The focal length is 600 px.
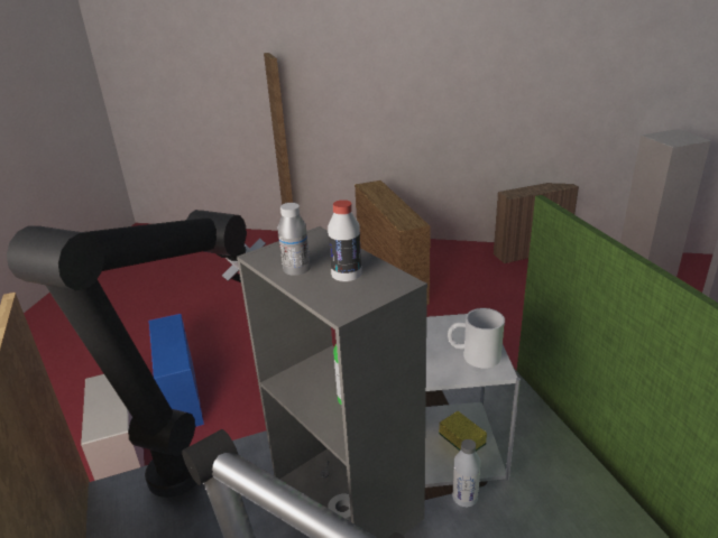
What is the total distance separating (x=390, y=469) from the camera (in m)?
1.121

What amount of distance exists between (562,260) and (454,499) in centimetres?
61.8

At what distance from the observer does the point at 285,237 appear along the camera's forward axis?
3.270ft

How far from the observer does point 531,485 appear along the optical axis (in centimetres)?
133.2

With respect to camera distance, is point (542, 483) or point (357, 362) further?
point (542, 483)

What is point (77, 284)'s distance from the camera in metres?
0.998

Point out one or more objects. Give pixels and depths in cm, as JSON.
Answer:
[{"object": "bottle", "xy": [344, 242], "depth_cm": 96.9}, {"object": "mug", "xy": [480, 340], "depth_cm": 120.9}]

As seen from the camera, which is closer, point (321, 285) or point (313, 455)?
point (321, 285)

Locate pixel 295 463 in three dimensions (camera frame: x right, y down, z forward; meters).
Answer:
(-0.146, 0.454, 1.403)

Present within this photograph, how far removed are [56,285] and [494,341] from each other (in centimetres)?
80.3

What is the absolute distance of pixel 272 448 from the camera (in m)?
1.333

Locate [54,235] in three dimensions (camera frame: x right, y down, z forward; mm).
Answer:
(-482, -52, 981)

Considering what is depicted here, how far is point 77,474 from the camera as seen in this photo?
4.417 ft

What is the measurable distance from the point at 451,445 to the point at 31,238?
99.5cm

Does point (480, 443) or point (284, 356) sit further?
point (480, 443)

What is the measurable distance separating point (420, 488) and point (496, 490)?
221 millimetres

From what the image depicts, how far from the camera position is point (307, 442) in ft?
4.602

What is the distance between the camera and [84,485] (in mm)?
1383
